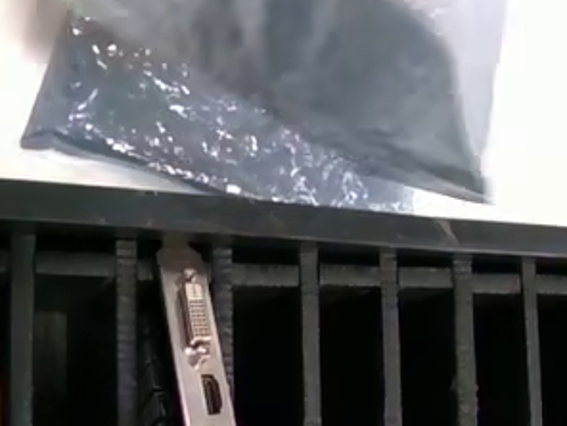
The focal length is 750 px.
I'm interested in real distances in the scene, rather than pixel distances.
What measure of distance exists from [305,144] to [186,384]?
0.223 m

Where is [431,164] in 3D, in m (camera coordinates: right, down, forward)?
(0.095, -0.030, 0.505)

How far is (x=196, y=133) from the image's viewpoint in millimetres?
433

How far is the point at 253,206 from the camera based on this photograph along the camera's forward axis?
28.9 centimetres

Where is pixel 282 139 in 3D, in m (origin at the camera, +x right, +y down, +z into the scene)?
(-0.001, -0.043, 0.455)

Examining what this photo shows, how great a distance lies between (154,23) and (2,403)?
0.254 metres

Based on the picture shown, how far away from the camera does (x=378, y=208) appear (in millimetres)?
477

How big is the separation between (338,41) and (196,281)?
251 mm

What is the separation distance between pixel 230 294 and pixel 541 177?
0.327 m

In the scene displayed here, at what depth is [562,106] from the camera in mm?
571

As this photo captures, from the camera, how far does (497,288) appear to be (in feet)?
1.170

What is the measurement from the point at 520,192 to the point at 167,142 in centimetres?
25.5

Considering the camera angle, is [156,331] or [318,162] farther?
[318,162]

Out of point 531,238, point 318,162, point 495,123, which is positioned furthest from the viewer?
point 495,123

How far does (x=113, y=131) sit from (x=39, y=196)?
16.3 centimetres

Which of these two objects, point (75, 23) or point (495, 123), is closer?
point (75, 23)

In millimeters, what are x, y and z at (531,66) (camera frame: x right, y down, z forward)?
(175, -102, 565)

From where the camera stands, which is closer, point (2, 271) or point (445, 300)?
point (2, 271)

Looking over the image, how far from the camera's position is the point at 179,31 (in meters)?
0.442

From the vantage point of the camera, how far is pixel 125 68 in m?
0.423

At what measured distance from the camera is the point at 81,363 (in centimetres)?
36.0

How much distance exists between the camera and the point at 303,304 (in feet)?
1.015

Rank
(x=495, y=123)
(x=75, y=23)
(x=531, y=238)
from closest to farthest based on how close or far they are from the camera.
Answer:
(x=531, y=238), (x=75, y=23), (x=495, y=123)
